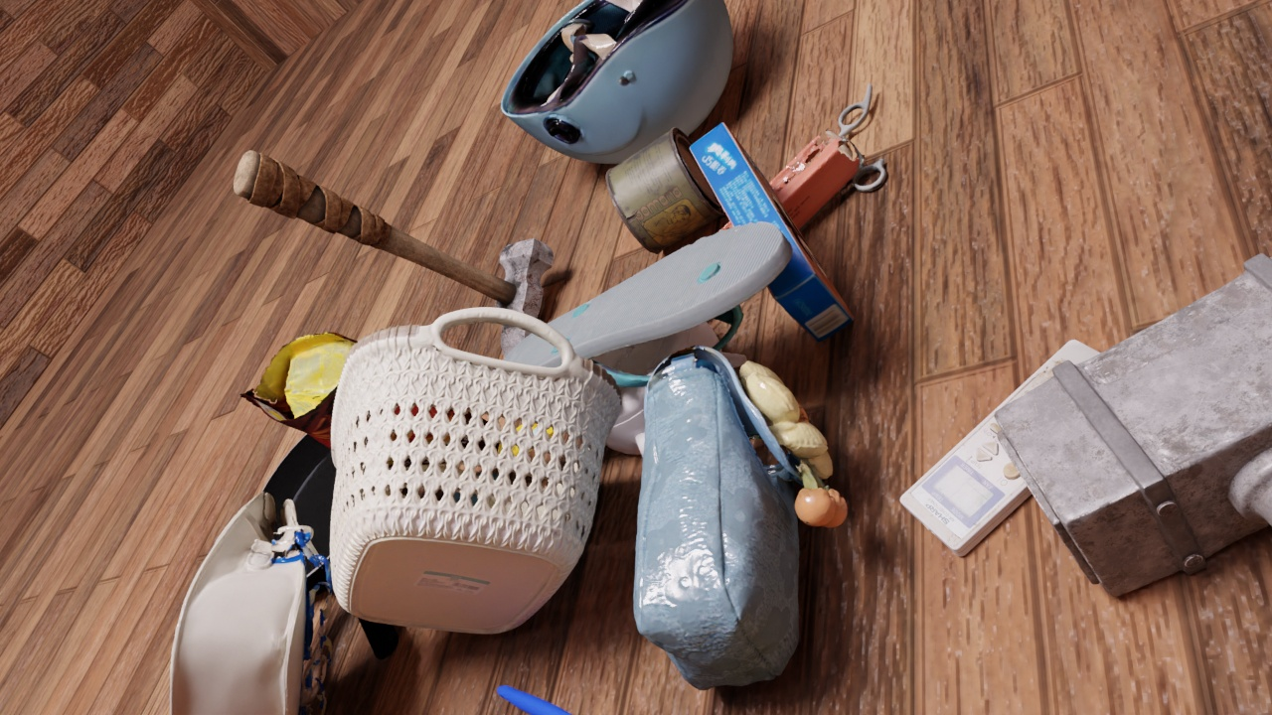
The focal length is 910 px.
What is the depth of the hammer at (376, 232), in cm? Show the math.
Edge pixels: (233, 182), (541, 280)
Physical size across the view ≈ 29.0 cm
Apparent size = √((541 − 233)² + (280 − 182)²) = 323 px
Distance = focal length × physical size / apparent size = 910 × 29.0 / 323 = 81.7 cm
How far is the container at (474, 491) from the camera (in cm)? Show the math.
Edge pixels: (478, 306), (478, 635)
Physical size across the view ≈ 22.3 cm
Apparent size = 635 − 306 = 329 px
Distance = focal length × physical size / apparent size = 910 × 22.3 / 329 = 61.7 cm
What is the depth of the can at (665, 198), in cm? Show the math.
Edge pixels: (634, 154), (686, 242)
Physical size across the view ≈ 9.3 cm
Apparent size = √((686 − 634)² + (242 − 154)²) = 102 px
Distance = focal length × physical size / apparent size = 910 × 9.3 / 102 = 83.0 cm
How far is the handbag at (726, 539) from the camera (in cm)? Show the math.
Edge pixels: (713, 348), (709, 689)
Physical size across the view ≈ 19.7 cm
Apparent size = √((713 − 709)² + (689 − 348)²) = 341 px
Distance = focal length × physical size / apparent size = 910 × 19.7 / 341 = 52.6 cm
